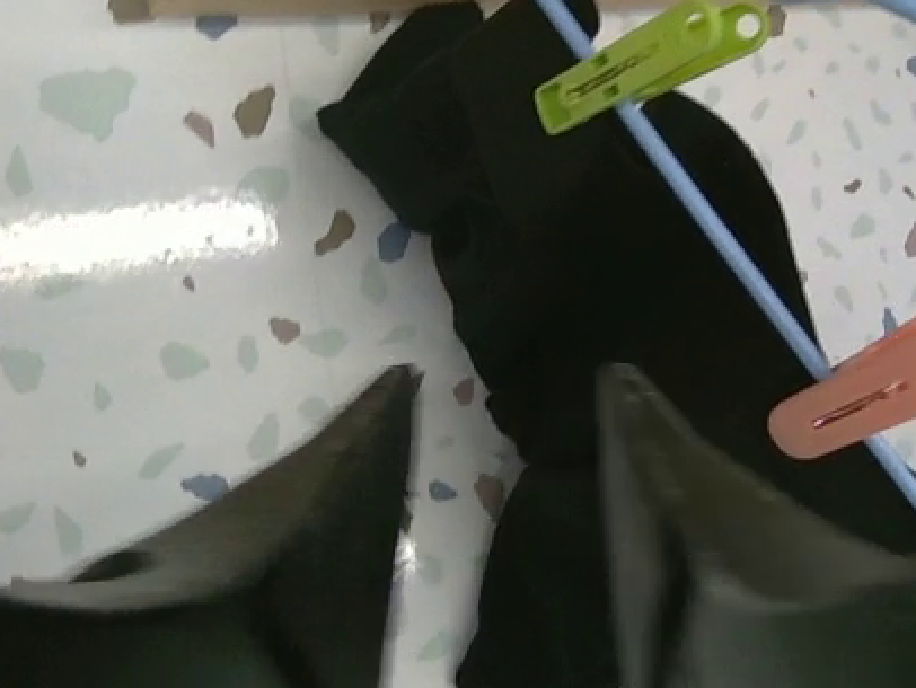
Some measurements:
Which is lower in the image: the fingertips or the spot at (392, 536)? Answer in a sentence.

In the image, the spot at (392, 536) appears lower than the fingertips.

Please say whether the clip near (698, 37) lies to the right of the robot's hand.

yep

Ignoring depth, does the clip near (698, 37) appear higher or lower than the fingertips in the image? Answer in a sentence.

The clip near (698, 37) is higher in the image.

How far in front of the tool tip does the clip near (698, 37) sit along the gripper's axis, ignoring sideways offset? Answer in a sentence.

Ignoring sideways offset, the clip near (698, 37) is ahead of the fingertips along the gripper's pointing direction by 6.8cm.

